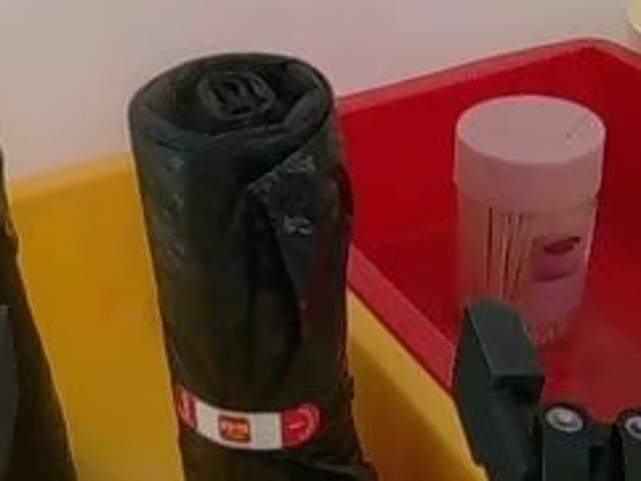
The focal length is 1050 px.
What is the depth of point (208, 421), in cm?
23.7
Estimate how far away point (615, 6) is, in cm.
55.9
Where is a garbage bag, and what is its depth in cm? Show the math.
Pixel: (251, 296)
Endpoints: (164, 326), (346, 297)
Apparent size = sqrt((346 - 164)^2 + (326 - 297)^2) = 184 px
True size ≈ 4.0 cm
Depth = focal length * true size / apparent size = 1050 * 4.0 / 184 = 22.8 cm
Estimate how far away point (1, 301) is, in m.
0.292
